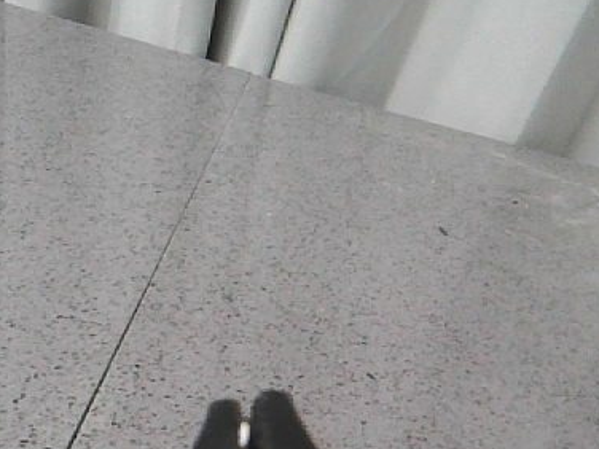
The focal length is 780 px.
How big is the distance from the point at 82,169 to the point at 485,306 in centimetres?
26.2

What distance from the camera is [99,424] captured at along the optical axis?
0.323m

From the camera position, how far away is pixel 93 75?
60.8 cm

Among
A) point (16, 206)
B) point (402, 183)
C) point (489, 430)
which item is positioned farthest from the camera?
point (402, 183)

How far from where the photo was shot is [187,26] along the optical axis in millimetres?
687

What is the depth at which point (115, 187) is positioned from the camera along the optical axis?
1.577 ft

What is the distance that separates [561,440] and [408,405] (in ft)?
0.254

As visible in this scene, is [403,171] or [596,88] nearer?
[403,171]

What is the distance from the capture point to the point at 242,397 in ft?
1.177

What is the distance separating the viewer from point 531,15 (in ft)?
2.190

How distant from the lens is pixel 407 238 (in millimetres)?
522

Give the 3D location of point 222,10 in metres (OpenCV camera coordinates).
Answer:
(-0.069, -0.192, 0.705)

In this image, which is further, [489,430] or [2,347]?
[489,430]

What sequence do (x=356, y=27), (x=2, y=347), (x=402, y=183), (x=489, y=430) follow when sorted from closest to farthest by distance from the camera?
1. (x=2, y=347)
2. (x=489, y=430)
3. (x=402, y=183)
4. (x=356, y=27)

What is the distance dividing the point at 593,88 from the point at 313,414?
1.604ft

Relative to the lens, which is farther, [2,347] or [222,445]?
[2,347]

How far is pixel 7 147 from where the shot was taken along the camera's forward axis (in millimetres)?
487

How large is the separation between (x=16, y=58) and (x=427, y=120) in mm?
367

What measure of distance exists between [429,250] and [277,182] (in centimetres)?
11.2

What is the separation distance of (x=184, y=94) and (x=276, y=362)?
30.4cm

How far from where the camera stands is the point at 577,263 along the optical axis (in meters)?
0.553

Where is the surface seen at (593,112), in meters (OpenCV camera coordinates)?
(0.266, -0.102, 0.741)

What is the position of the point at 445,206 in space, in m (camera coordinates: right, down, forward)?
(0.105, -0.013, 0.576)
